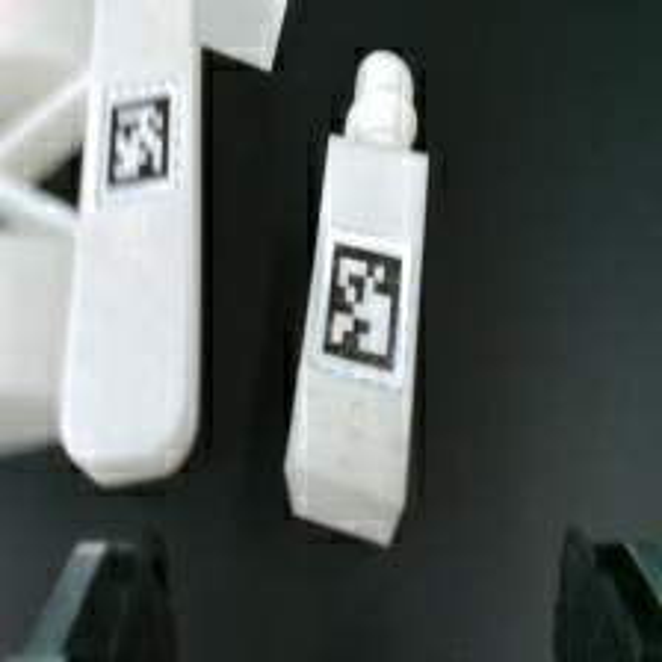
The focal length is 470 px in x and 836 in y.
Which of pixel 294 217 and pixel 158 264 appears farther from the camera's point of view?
pixel 294 217

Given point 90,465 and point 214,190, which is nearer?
point 90,465

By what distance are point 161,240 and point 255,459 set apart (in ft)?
0.159

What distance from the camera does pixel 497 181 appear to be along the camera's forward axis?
17.4cm

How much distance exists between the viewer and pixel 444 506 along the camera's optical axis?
0.478ft

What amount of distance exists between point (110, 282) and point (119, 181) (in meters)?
0.021

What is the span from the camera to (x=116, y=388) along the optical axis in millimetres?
132

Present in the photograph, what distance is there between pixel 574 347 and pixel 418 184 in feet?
0.215

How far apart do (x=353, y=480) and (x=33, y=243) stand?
0.104 meters

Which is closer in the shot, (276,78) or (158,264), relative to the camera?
(158,264)

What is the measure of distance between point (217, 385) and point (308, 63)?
83mm

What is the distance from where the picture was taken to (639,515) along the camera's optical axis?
145 millimetres

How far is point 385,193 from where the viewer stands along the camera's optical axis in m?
0.138

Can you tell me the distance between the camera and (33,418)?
138 mm

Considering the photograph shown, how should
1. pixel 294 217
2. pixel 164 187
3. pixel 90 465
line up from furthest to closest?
pixel 294 217
pixel 164 187
pixel 90 465

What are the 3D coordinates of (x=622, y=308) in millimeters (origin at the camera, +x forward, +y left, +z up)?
(161, -98, 3)

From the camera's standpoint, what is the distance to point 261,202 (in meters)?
0.173

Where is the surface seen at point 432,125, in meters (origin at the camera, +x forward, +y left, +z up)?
(0.180, -0.037, 0.043)

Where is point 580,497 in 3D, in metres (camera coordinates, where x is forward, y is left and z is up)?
(0.146, -0.076, -0.030)

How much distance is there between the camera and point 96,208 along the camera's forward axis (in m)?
0.148

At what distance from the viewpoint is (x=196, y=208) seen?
0.153 metres

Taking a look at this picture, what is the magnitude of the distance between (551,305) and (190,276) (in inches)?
4.73

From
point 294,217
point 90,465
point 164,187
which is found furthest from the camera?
point 294,217
